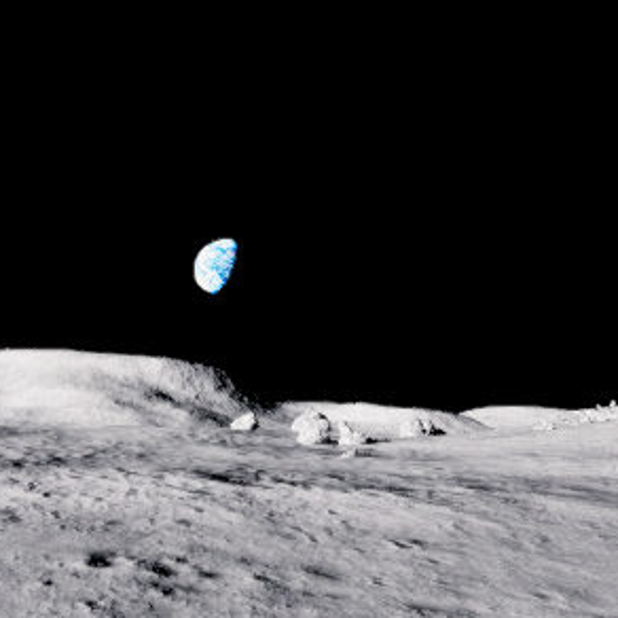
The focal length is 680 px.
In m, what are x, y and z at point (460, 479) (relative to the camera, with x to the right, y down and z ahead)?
(6.67, 7.53, 28.58)

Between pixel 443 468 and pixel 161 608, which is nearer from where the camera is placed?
pixel 161 608

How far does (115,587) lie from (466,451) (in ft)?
132

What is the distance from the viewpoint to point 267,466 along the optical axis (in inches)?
1327

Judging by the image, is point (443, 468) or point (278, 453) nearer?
point (443, 468)

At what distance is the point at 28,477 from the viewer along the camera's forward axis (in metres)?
24.3

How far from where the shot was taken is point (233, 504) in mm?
19104

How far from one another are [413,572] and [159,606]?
4.52m

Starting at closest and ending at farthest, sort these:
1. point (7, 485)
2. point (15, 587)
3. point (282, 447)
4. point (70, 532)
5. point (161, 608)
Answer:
1. point (161, 608)
2. point (15, 587)
3. point (70, 532)
4. point (7, 485)
5. point (282, 447)

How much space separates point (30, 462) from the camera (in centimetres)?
3076

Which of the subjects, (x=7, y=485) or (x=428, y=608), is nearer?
(x=428, y=608)

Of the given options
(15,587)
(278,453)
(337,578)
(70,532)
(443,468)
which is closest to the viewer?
(15,587)

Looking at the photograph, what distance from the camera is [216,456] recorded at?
41.5 meters

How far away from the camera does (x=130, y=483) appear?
23350 millimetres

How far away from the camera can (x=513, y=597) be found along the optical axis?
10173mm

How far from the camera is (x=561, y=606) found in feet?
32.0

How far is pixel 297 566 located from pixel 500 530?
622 centimetres

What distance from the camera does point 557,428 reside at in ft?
181

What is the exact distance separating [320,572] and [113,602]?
354cm

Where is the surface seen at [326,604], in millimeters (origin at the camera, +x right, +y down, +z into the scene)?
(309, 4311, 9687)

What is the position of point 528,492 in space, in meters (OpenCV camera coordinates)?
(8.03, 6.76, 23.66)

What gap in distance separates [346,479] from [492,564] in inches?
598

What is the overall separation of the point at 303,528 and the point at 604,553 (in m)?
6.63
